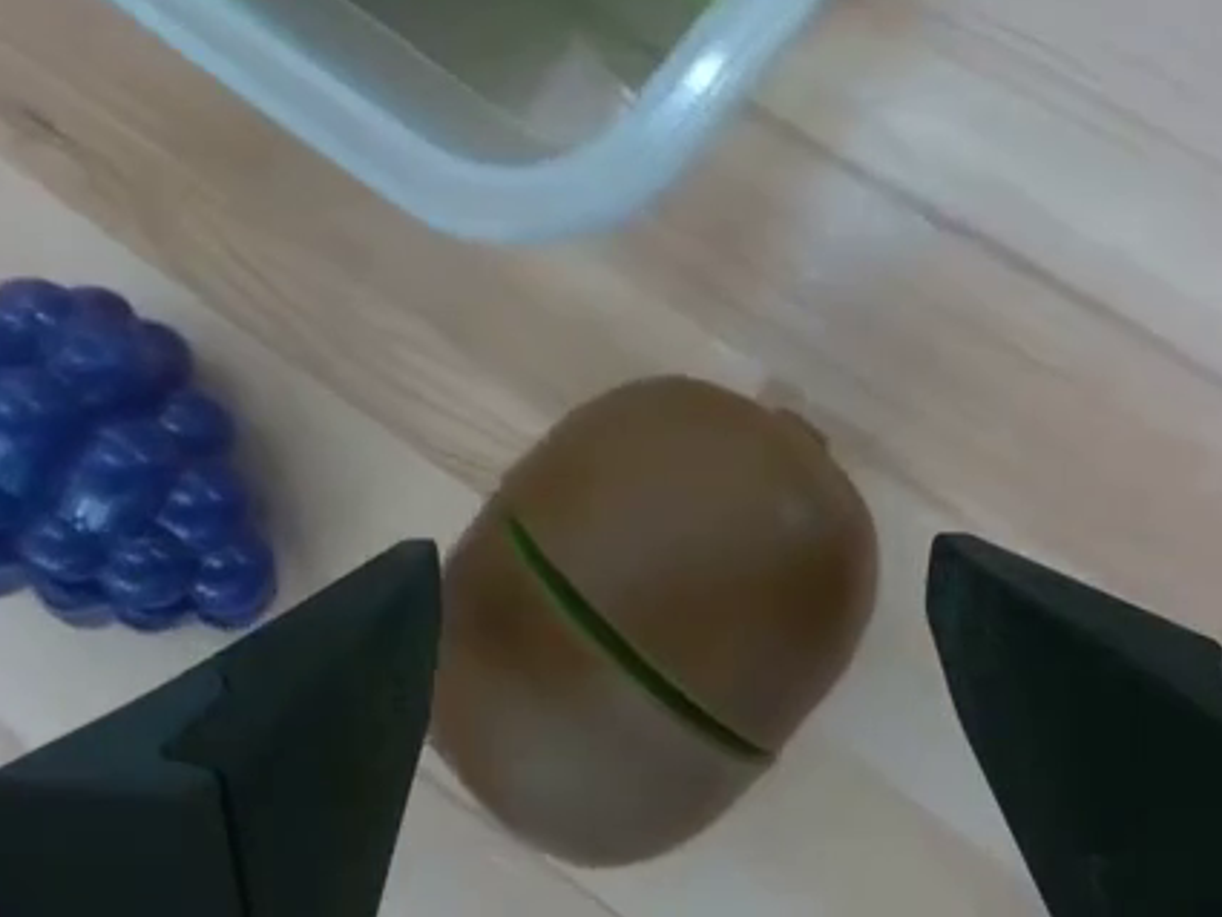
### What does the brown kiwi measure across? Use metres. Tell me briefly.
Approximately 0.06 m.

